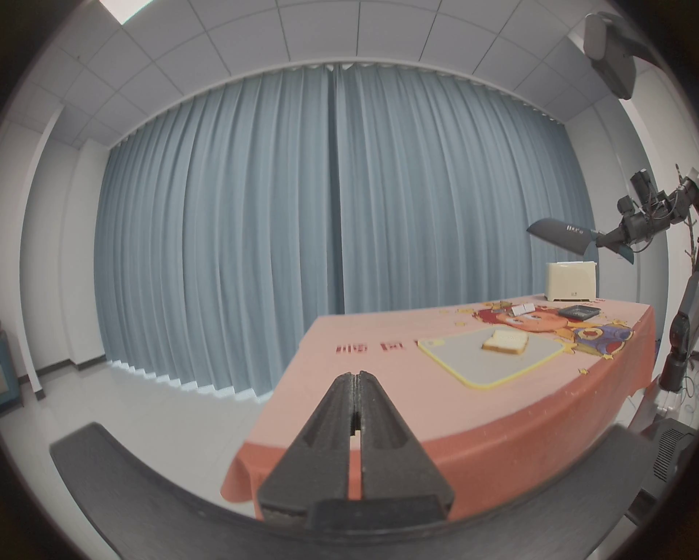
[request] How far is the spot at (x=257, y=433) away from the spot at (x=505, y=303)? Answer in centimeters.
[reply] 88.6 cm
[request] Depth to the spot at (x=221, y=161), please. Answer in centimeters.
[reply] 109.8 cm
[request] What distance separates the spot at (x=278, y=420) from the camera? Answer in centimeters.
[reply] 17.3 cm
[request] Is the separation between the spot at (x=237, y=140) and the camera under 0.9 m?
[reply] no
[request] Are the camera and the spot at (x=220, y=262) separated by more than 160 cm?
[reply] no
